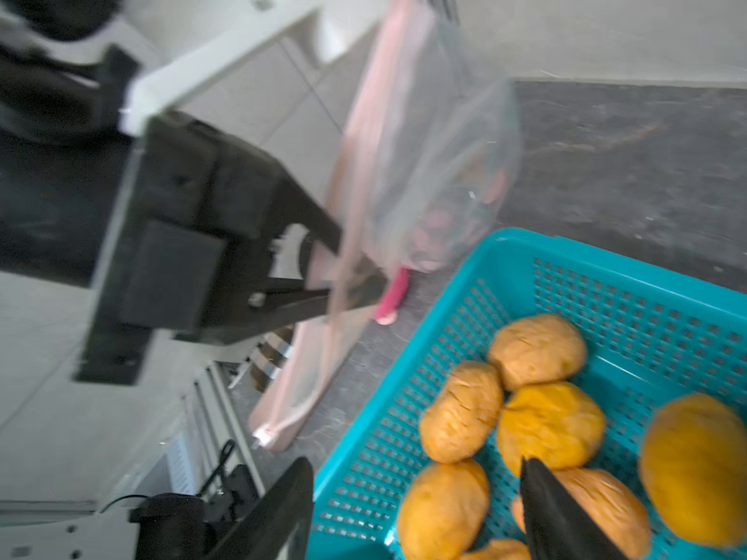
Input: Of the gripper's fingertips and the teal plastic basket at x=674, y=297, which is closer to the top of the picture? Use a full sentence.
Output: The teal plastic basket at x=674, y=297 is closer to the top edge than the gripper's fingertips.
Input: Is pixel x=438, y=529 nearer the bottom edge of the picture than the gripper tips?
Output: Yes.
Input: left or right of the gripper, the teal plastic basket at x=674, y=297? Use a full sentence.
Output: To grasp the teal plastic basket at x=674, y=297, the jaws have to slide right.
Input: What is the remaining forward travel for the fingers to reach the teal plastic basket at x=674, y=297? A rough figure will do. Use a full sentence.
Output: Looking down the gripper's axis, the fingertips are behind the teal plastic basket at x=674, y=297 by 5 inches.
